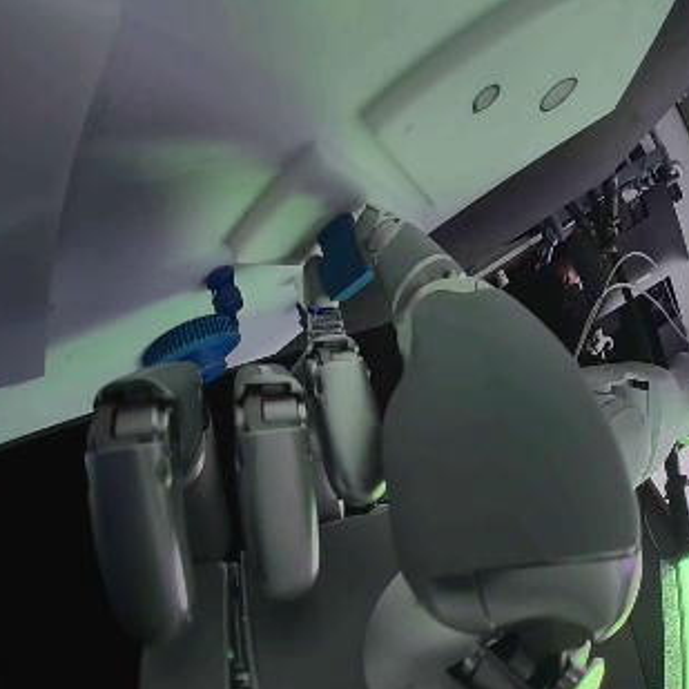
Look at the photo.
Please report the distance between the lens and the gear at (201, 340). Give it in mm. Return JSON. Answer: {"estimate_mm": 157}
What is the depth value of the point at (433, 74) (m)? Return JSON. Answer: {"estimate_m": 0.076}
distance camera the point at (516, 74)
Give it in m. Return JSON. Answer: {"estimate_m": 0.080}
